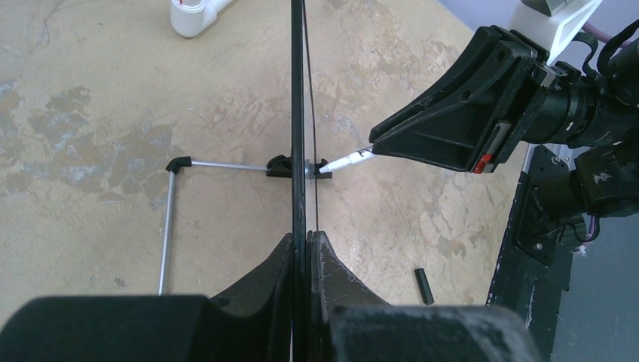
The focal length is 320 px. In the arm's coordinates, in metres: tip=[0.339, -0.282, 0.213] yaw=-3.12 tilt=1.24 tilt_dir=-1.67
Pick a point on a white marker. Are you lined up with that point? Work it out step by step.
White marker: at (365, 154)
Where the gripper would land, going straight down: (251, 276)
Error right in the image ≈ 0.075 m
Error up in the image ≈ 0.093 m
Image right, in the arm's axes = (cos(yaw), sin(yaw)) = (cos(-3.12), sin(-3.12)) = (-1.000, -0.022)
Image up, in the arm's axes = (-sin(yaw), cos(yaw)) = (0.022, -1.000)
Move = error right × image right + error up × image up = 0.075 × (-1.000, -0.022) + 0.093 × (0.022, -1.000) = (-0.073, -0.095) m
Goal = tip + move = (0.339, -0.282) + (-0.073, -0.095) = (0.266, -0.377) m
Distance to move = √((-0.073)² + (-0.095)²) = 0.120 m
Lined up (within 0.02 m)? 0.120 ≥ 0.02, so no
